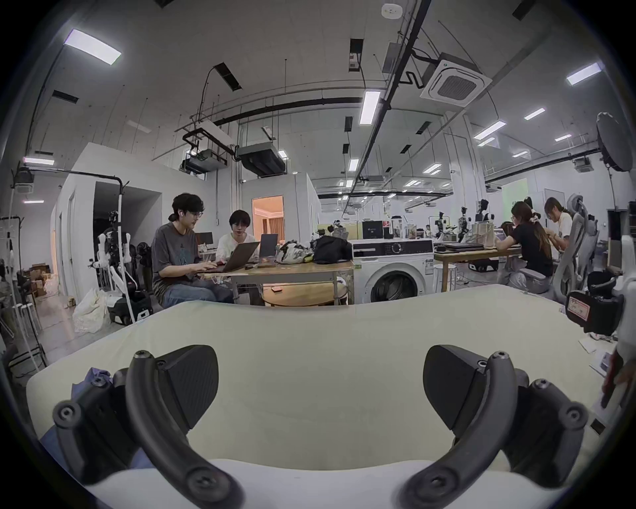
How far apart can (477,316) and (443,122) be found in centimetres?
765.1

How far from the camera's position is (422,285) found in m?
1.191

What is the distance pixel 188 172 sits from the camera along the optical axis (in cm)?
464.5

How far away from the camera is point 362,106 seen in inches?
113.09

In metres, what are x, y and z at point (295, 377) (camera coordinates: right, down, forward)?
(-0.055, 0.294, 0.392)

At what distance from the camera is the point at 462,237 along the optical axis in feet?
13.783

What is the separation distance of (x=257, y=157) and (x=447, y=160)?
6.808 meters

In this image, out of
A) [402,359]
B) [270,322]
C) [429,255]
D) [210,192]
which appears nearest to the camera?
[402,359]

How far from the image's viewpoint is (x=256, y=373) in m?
0.402

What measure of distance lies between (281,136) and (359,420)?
816.0cm

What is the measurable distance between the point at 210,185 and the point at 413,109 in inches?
286.31

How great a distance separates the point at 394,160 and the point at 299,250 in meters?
8.660

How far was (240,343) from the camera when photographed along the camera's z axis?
553mm

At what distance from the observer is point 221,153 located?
16.050 feet

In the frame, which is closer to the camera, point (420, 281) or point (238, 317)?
point (238, 317)

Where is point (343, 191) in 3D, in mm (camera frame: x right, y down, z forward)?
(1099, -2855, 8051)

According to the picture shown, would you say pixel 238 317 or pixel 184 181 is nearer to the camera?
pixel 238 317

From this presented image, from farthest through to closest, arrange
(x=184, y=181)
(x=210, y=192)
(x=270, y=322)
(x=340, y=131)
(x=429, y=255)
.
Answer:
(x=340, y=131) > (x=210, y=192) > (x=184, y=181) > (x=429, y=255) > (x=270, y=322)

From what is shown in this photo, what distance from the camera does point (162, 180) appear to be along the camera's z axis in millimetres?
3416

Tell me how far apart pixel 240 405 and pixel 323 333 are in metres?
0.388

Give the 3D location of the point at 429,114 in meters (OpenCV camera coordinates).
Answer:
(3.967, -5.024, 4.726)

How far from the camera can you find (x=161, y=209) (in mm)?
3471

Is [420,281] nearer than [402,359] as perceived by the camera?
No
